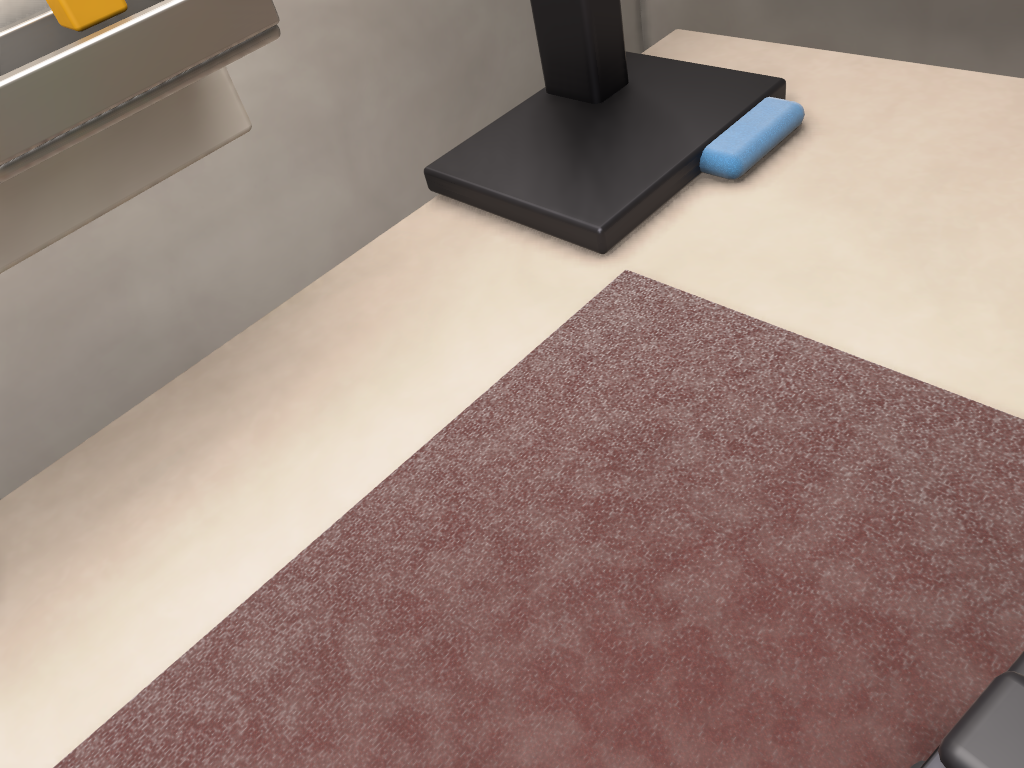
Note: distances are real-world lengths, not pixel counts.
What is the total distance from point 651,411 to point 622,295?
230mm

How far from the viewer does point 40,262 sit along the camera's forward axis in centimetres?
172.3

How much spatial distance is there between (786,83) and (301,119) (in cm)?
118.7

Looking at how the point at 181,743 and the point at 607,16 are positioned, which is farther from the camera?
the point at 607,16

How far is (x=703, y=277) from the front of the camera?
1.134 metres

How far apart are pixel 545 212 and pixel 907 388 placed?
592 mm

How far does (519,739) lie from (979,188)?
1.001m

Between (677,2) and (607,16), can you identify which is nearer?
(607,16)

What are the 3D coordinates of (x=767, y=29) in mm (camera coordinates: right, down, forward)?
(801, -1111, 2497)

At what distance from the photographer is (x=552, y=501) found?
89.8cm

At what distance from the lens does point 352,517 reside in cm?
93.9

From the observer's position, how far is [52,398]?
185.5cm

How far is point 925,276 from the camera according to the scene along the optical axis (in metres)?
1.046

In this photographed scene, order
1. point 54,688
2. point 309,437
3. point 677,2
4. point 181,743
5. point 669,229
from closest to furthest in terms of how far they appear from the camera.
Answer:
point 181,743, point 54,688, point 309,437, point 669,229, point 677,2

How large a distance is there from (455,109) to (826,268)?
5.108 ft

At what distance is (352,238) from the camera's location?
2.287 m

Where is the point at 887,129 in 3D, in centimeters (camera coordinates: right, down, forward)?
(61.6, -41.8, 130.7)

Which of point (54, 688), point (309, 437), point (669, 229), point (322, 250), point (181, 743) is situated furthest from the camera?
point (322, 250)

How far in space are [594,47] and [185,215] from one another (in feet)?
3.533

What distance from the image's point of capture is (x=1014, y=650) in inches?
27.03

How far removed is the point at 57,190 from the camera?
0.966 m

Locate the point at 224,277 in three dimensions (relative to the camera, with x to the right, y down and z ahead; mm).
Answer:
(-739, -274, 2048)

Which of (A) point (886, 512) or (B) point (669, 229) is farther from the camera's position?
(B) point (669, 229)
